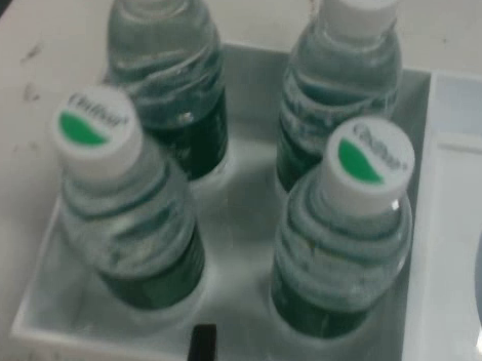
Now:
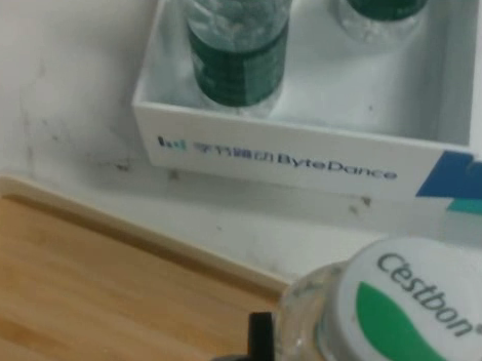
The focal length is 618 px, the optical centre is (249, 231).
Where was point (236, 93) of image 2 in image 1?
[143, 304]
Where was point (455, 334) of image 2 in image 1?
out of view
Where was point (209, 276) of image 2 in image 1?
out of view
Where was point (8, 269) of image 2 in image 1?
out of view
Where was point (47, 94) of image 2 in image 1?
out of view
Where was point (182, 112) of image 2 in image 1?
[68, 343]
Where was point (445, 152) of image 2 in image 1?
out of view
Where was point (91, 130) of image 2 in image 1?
out of view
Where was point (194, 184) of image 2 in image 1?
out of view
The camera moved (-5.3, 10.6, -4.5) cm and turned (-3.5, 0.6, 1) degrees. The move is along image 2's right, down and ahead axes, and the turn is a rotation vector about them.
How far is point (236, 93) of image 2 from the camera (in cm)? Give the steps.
In image 1: (143, 304)
Lens distortion: small
Without the rotation = (143, 304) rotated by (3.5, -0.6, -1) degrees = (138, 268)
Disparity in y = 268 - 93 = 175 px
Pixels from centre = 268 - 231 = 37 px
Depth = (focal length · move down - pixels from centre · move ahead) / disparity = (618 · 10.6 - 37 · (-4.5)) / 175 = (6550.8 - (-166.5)) / 175 = 6717.3 / 175 = 38.4 cm
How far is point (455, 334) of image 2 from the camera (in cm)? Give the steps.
In image 1: out of view, so can't triangulate
Estimated depth ≈ 13.2 cm
